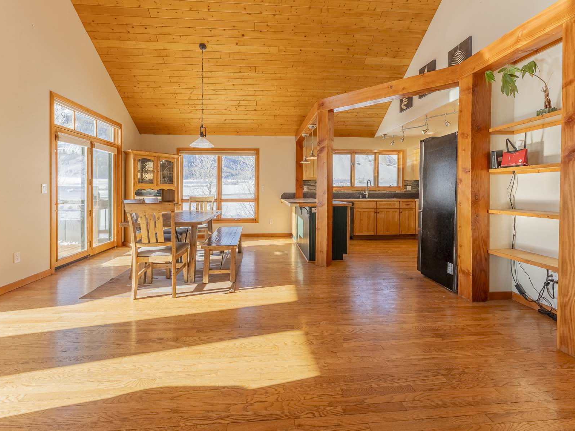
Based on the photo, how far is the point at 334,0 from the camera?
493cm

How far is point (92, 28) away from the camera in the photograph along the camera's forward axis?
5179mm

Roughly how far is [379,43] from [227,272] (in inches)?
177

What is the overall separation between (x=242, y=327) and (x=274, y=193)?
5.56 m

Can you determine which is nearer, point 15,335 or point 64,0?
point 15,335

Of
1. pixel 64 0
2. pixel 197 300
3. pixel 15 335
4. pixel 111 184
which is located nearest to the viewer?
pixel 15 335

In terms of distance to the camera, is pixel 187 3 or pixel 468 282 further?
pixel 187 3

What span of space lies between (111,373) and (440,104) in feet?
16.4

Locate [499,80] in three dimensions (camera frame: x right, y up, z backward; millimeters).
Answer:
(2085, 1328, -3296)

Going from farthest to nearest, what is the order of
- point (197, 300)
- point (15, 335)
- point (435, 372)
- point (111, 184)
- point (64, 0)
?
1. point (111, 184)
2. point (64, 0)
3. point (197, 300)
4. point (15, 335)
5. point (435, 372)

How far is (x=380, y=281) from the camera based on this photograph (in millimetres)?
4091

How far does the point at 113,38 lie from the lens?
5338 millimetres

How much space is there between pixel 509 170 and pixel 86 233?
5848 mm

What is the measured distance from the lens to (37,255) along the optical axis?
4.16 metres

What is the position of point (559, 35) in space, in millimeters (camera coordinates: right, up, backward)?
(1909, 1266, -2349)

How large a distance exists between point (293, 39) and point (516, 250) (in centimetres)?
443

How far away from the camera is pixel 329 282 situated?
160 inches

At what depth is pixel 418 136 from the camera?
775 centimetres

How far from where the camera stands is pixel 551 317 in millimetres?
2857

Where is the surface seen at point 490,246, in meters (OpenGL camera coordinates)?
(2.04, -0.31, -3.37)

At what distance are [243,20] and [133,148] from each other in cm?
387

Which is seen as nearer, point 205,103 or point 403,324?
point 403,324

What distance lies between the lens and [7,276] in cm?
366
